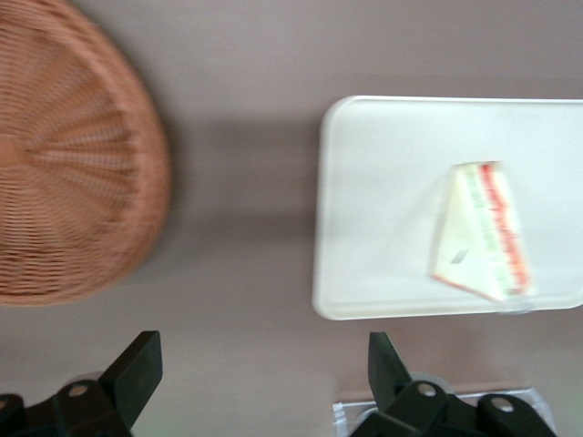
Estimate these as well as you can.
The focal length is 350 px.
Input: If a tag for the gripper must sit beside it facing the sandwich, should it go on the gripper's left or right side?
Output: right
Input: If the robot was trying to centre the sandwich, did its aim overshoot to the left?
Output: yes
